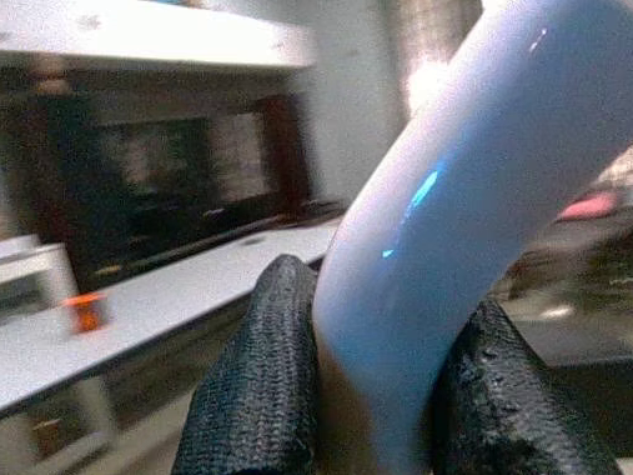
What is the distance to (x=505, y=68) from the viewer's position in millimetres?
64

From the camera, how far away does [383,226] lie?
6.8 centimetres

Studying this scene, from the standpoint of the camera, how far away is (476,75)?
6.6cm

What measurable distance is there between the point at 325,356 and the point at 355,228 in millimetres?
19

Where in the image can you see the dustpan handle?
(480, 188)

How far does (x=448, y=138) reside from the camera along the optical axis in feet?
0.216

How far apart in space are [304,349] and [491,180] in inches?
1.35

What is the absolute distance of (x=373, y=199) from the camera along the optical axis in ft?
0.239

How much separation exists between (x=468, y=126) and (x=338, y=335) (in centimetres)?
3.3

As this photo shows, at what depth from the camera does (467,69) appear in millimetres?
67

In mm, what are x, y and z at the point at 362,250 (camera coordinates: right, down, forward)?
(6, 2, 70)

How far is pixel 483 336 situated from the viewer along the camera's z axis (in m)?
0.069

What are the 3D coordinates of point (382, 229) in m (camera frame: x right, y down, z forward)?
(0.009, -0.001, 0.068)

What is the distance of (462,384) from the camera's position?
2.47 inches
